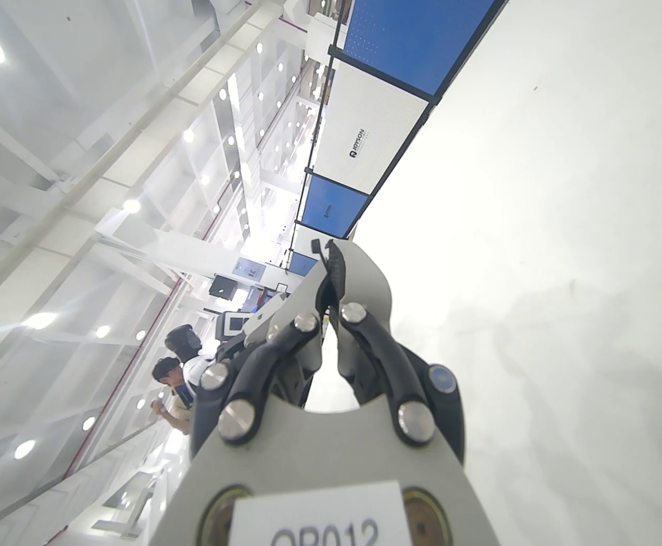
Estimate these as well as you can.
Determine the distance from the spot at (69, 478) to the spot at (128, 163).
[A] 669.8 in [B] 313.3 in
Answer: B
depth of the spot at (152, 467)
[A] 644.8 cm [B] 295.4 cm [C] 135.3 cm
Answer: A
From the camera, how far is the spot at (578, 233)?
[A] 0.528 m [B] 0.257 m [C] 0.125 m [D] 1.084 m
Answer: C
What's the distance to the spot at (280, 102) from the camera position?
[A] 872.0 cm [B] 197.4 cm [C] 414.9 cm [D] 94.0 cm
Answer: A
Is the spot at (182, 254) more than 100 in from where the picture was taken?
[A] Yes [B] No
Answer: A
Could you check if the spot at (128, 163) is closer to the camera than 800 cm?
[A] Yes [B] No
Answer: A
